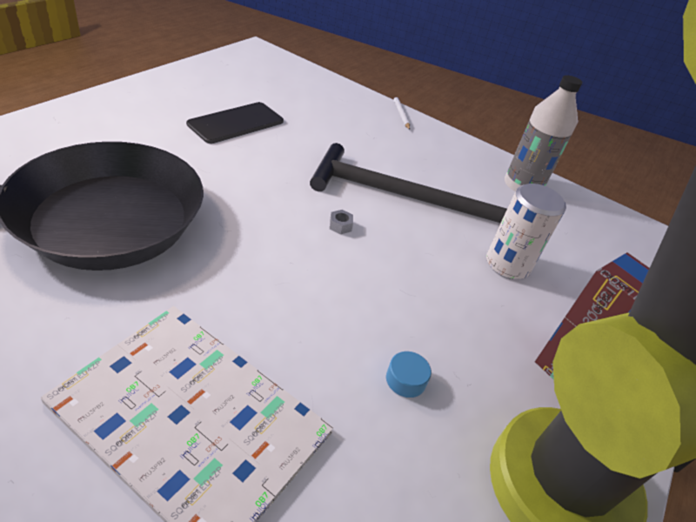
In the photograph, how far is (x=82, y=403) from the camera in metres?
0.488

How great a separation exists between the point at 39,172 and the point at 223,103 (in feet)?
1.198

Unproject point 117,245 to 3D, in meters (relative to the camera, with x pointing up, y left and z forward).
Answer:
(0.019, 0.289, 0.651)

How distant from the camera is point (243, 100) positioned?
3.205 feet

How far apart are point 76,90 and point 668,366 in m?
2.566

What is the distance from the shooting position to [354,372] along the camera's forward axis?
0.573 meters

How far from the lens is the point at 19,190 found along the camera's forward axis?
658 millimetres

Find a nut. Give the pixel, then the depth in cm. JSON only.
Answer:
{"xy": [341, 222], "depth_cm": 73.2}

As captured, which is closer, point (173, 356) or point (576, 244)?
point (173, 356)

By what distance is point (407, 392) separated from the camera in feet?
1.813

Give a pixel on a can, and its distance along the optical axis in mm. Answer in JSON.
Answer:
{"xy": [525, 230], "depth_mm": 667}

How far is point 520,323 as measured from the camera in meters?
0.667

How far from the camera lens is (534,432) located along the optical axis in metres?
0.512

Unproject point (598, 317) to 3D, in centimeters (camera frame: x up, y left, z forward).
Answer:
(-5.8, -25.7, 53.3)

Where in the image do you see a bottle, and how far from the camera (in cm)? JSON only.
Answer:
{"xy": [545, 137], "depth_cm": 81.6}

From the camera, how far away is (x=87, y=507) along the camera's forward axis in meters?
0.434

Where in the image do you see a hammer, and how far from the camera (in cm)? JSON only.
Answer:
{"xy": [398, 186], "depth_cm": 81.4}

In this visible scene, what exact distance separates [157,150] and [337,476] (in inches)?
20.24

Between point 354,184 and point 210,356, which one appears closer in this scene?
point 210,356

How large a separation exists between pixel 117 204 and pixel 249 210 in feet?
0.581

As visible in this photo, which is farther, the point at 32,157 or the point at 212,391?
the point at 32,157
